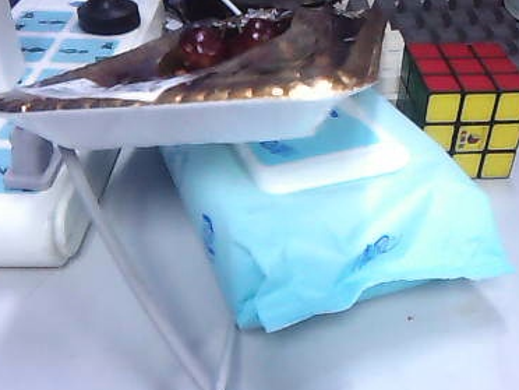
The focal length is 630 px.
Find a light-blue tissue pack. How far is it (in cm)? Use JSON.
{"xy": [295, 256], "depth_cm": 24.5}
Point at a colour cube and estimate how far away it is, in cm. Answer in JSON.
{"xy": [465, 92], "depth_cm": 31.7}
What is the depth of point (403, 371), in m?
0.25
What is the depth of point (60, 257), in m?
0.28
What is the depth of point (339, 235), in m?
0.25
